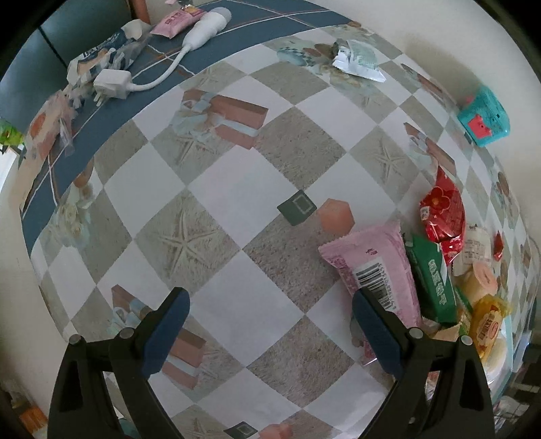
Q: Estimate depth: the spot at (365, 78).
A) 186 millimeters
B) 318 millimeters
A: A) 186 millimeters
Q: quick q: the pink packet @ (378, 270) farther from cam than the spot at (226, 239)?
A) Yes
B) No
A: B) No
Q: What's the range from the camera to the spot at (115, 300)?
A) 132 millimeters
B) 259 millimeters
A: A) 132 millimeters
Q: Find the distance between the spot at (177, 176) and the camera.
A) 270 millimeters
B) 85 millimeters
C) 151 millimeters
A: C) 151 millimeters
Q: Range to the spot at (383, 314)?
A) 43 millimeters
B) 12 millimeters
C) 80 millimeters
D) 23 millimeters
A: C) 80 millimeters
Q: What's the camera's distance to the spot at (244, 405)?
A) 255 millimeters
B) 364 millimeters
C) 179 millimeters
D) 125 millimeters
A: D) 125 millimeters
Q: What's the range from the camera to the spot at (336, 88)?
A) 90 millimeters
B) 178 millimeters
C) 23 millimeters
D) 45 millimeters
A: B) 178 millimeters
